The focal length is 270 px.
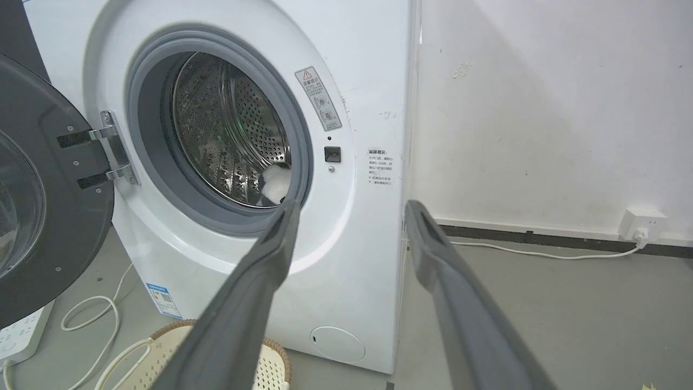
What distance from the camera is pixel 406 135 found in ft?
1.015

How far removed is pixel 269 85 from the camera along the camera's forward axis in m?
0.341

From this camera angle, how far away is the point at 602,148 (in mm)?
702

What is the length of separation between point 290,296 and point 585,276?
0.831 metres

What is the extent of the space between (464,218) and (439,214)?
8.1 cm

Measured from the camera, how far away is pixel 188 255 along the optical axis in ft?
1.745

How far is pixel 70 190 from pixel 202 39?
1.133 ft

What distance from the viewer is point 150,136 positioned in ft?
1.531

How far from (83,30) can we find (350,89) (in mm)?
419

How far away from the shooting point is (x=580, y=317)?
2.049ft

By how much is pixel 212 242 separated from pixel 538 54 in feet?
2.920

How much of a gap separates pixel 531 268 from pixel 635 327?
253 mm

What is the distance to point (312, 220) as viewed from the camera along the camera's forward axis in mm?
422

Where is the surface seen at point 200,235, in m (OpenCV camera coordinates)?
(-0.286, 0.087, 0.519)

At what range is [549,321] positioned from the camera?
2.049 ft

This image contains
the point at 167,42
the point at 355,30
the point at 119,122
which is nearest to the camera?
the point at 355,30

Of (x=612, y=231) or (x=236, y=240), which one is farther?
(x=612, y=231)

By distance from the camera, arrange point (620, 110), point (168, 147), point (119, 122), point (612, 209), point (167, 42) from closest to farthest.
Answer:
point (167, 42)
point (119, 122)
point (168, 147)
point (620, 110)
point (612, 209)

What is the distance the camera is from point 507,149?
0.771 m

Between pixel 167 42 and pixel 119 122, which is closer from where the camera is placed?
pixel 167 42

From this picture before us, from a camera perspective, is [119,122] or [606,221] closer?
[119,122]

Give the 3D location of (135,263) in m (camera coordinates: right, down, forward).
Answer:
(-0.491, 0.167, 0.604)

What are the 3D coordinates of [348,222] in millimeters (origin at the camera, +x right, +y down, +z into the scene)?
(5, 43, 380)
